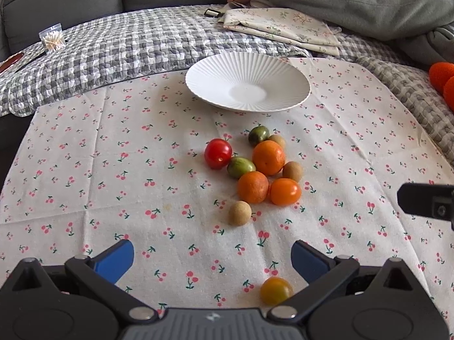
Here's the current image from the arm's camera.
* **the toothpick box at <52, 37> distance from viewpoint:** 48.5 centimeters
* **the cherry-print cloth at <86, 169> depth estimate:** 32.4 centimeters
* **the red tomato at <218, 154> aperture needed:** 3.4 centimeters
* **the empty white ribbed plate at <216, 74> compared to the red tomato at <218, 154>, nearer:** the red tomato
